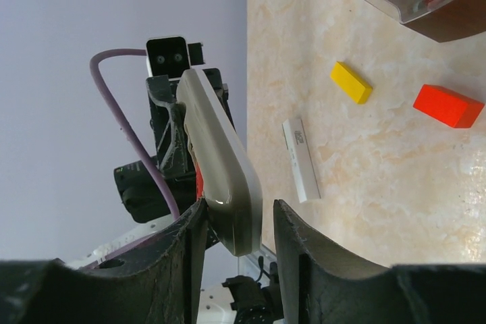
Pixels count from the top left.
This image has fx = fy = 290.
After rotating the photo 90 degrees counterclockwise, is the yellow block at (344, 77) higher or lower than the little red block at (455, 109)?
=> Lower.
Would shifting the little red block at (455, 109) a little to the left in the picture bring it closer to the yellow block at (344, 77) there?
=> Yes.
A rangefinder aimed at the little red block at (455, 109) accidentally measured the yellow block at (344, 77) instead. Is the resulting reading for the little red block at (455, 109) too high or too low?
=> Too high.
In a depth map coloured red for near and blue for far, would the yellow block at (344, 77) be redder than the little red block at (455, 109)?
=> No.
